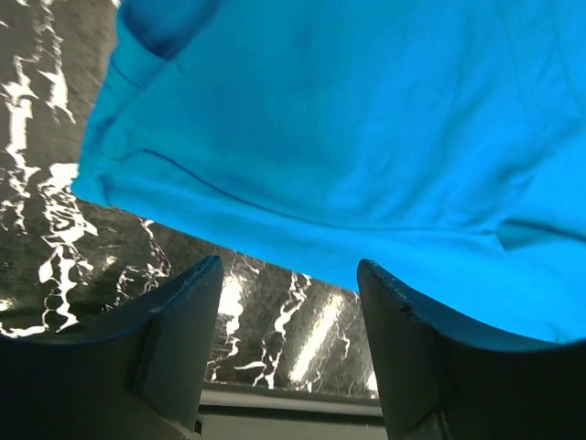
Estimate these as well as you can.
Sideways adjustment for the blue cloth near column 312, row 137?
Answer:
right 10 mm
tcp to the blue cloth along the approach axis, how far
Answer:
62 mm
